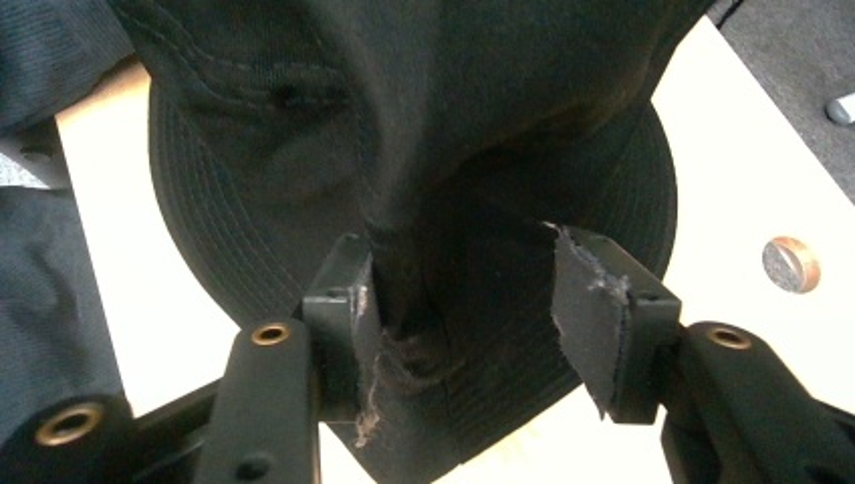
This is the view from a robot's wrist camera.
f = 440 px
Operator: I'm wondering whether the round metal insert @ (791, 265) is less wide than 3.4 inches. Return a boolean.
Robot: True
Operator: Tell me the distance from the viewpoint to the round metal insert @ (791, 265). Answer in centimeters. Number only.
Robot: 36.8
